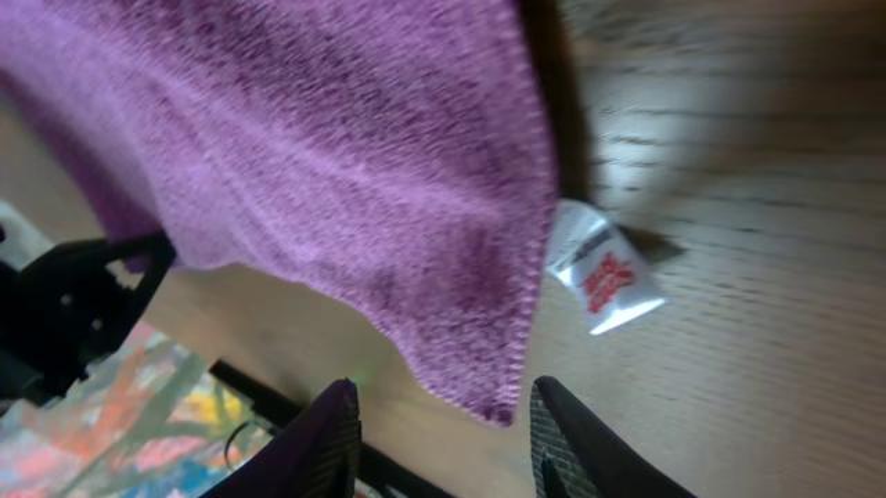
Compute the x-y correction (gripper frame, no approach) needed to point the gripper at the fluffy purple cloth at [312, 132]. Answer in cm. Left by 3.1 centimeters and up by 5.1 centimeters.
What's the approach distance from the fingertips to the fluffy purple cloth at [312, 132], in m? 0.037 meters.
